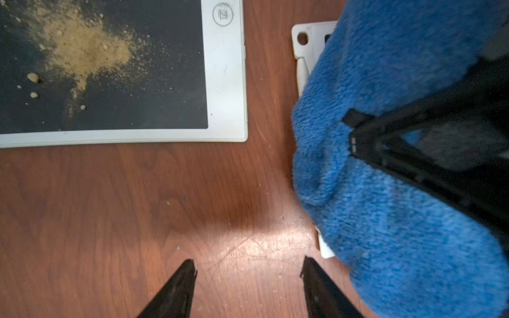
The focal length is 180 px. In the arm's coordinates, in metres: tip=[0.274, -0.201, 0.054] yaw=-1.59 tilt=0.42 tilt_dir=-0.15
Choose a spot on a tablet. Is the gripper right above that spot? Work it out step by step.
Tablet: at (138, 67)
Spot straight below the gripper: (247, 231)
Error right in the picture ≈ -0.075 m
Error up in the picture ≈ 0.112 m
Picture right, in the arm's axes = (cos(yaw), sin(yaw)) = (cos(-1.59), sin(-1.59)) = (-0.019, -1.000)
Picture up, in the arm's axes = (-sin(yaw), cos(yaw)) = (1.000, -0.019)
Move = error right × picture right + error up × picture up = -0.075 × (-0.019, -1.000) + 0.112 × (1.000, -0.019) = (0.113, 0.073) m
Goal = tip + move = (0.274, -0.201) + (0.113, 0.073) = (0.387, -0.128) m
Length of the move = √(0.113² + 0.073²) = 0.135 m
Lined up (within 0.02 m)? 0.135 ≥ 0.02, so no
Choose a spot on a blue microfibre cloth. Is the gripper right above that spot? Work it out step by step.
Blue microfibre cloth: at (426, 262)
Spot straight below the gripper: (247, 231)
Error right in the picture ≈ 0.076 m
Error up in the picture ≈ 0.011 m (as if seen from straight overhead; perspective puts the point's pixel below the landing spot)
Picture right, in the arm's axes = (cos(yaw), sin(yaw)) = (cos(-1.59), sin(-1.59)) = (-0.019, -1.000)
Picture up, in the arm's axes = (-sin(yaw), cos(yaw)) = (1.000, -0.019)
Move = error right × picture right + error up × picture up = 0.076 × (-0.019, -1.000) + 0.011 × (1.000, -0.019) = (0.010, -0.076) m
Goal = tip + move = (0.274, -0.201) + (0.010, -0.076) = (0.284, -0.277) m
Length of the move = √(0.010² + (-0.076)²) = 0.077 m
Lined up (within 0.02 m)? 0.077 ≥ 0.02, so no
